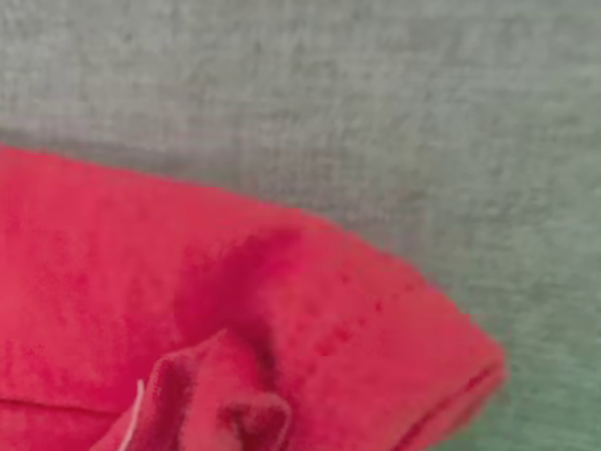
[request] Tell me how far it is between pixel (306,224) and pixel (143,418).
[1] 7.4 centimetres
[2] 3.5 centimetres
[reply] 2
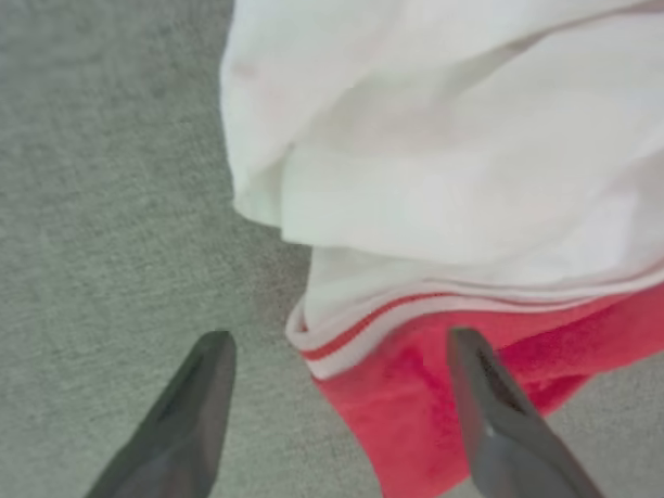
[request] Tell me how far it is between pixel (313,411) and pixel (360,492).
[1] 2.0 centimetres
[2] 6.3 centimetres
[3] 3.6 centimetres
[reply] 3
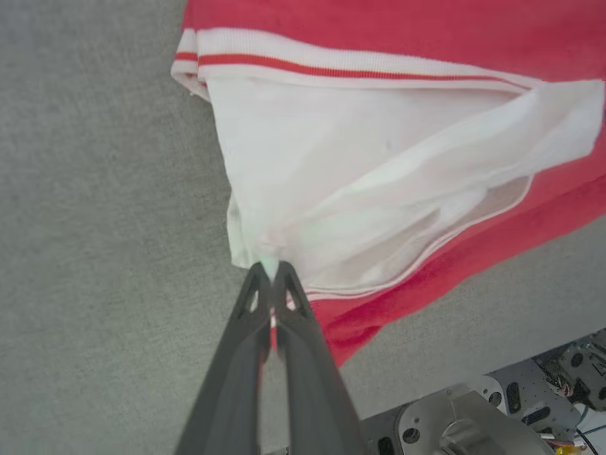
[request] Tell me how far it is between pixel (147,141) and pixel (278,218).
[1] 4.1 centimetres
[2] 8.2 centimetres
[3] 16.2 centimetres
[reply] 2
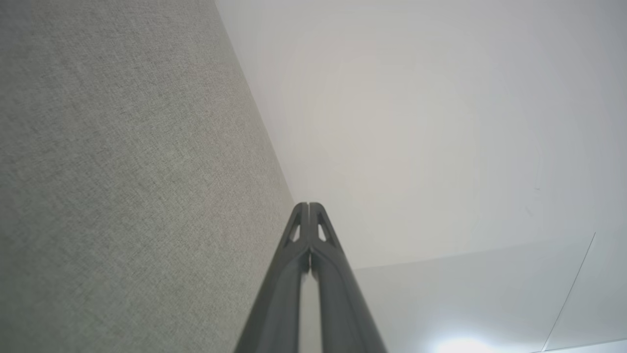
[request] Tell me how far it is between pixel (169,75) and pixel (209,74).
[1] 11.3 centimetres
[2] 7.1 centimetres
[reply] 2
